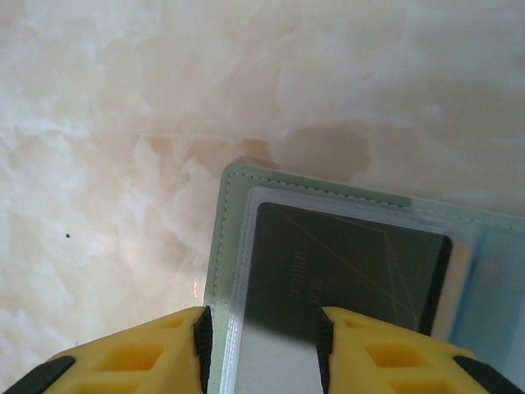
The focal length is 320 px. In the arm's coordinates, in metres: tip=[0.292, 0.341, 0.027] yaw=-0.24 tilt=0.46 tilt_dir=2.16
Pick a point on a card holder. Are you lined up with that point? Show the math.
Card holder: pixel (220, 238)
Where the gripper would land: (280, 299)
Error right in the picture: about -0.022 m
Error up in the picture: about 0.019 m
Picture right, in the arm's axes = (cos(yaw), sin(yaw)) = (cos(-0.24), sin(-0.24)) = (0.971, -0.238)
Picture up, in the arm's axes = (-sin(yaw), cos(yaw)) = (0.238, 0.971)
Move = error right * picture right + error up * picture up = -0.022 * (0.971, -0.238) + 0.019 * (0.238, 0.971) = (-0.017, 0.024) m
Target = tip + move = (0.292, 0.341) + (-0.017, 0.024) = (0.275, 0.365) m
Length of the move = sqrt((-0.017)^2 + 0.024^2) = 0.029 m
Lined up (within 0.02 m)? 0.029 >= 0.02, so no
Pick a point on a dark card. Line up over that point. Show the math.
Dark card: pixel (344, 263)
Where the gripper would land: (280, 299)
Error right in the picture: about 0.021 m
Error up in the picture: about 0.015 m
Picture right, in the arm's axes = (cos(yaw), sin(yaw)) = (cos(-0.24), sin(-0.24)) = (0.971, -0.238)
Picture up, in the arm's axes = (-sin(yaw), cos(yaw)) = (0.238, 0.971)
Move = error right * picture right + error up * picture up = 0.021 * (0.971, -0.238) + 0.015 * (0.238, 0.971) = (0.024, 0.010) m
Target = tip + move = (0.292, 0.341) + (0.024, 0.010) = (0.316, 0.351) m
Length of the move = sqrt(0.024^2 + 0.010^2) = 0.026 m
Lined up to begin with (within 0.02 m)? 0.026 >= 0.02, so no
